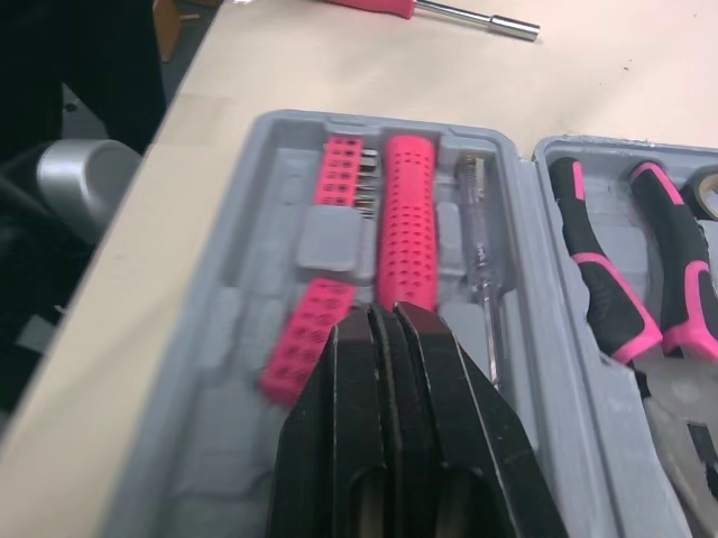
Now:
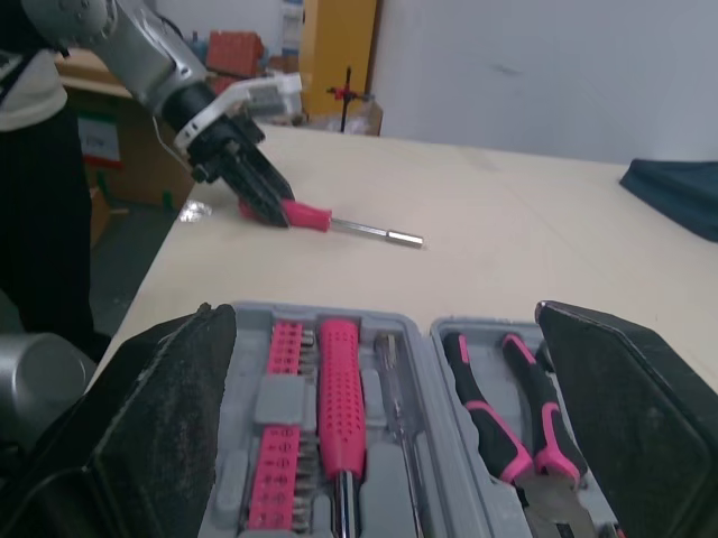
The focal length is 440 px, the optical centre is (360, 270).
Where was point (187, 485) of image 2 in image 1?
on the gripper
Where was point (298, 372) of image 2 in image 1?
[355, 204]
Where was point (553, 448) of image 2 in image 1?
[697, 324]
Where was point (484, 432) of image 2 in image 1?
[597, 294]
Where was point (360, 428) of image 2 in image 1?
[431, 279]
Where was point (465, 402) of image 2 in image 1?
[573, 253]
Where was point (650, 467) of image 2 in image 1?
on the gripper
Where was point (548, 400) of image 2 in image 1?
[695, 258]
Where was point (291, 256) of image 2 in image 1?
[354, 52]
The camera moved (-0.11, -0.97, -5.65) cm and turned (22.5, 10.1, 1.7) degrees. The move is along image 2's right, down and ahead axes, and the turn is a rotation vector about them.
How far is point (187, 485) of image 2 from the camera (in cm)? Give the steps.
Match in image 1: it moves with the camera, so can't triangulate
Depth ~ 6.8 cm
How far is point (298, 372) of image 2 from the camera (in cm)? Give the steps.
Match in image 1: (355, 204)
Lens distortion: small
Corrected for the turn = (355, 204) rotated by (-22.5, -10.1, -1.7) degrees = (275, 382)
Parallax in x = 275 - 298 = -23 px
Pixels from centre = 275 - 360 = -85 px
Depth = (focal length * move right - pixels from centre * move ahead) / parallax = (440 * (-0.11) - (-85) * (-5.65)) / (-23) = (-48.4 - 480.25) / (-23) = -528.65 / (-23) = 23.0 cm
